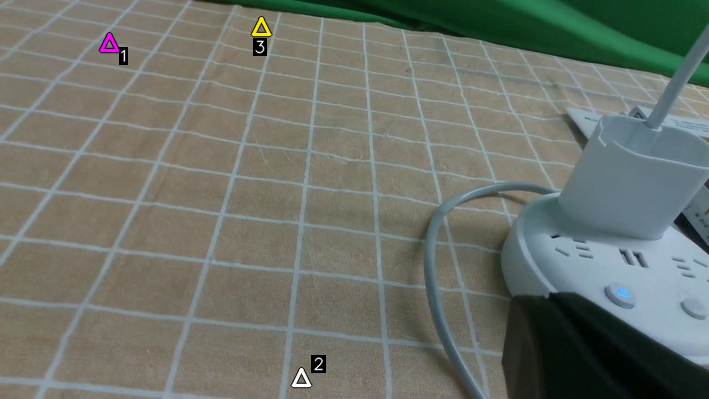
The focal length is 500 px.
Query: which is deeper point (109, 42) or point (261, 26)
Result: Point (261, 26)
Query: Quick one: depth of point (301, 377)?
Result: 24 cm
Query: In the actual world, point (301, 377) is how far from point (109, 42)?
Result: 40 cm
